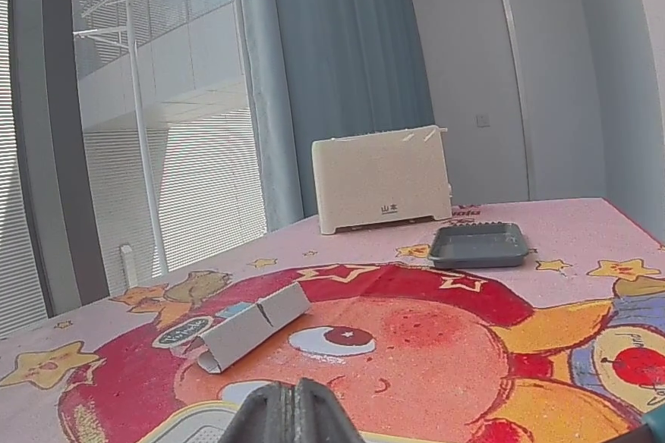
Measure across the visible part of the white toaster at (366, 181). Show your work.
Physical size: about 22.2 cm
Opposite edges: (315, 188), (446, 171)
Size in the image = sqrt((446 - 315)^2 + (188 - 171)^2) = 132 px
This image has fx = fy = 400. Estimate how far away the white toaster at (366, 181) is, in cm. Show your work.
Depth = focal length * physical size / size in the image = 400 * 22.2 / 132 = 67.3 cm
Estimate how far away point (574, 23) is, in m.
2.035
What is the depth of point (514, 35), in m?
2.262
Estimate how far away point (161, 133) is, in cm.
101.6
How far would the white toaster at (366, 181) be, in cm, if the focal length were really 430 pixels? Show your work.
Depth = focal length * physical size / size in the image = 430 * 22.2 / 132 = 72.3 cm
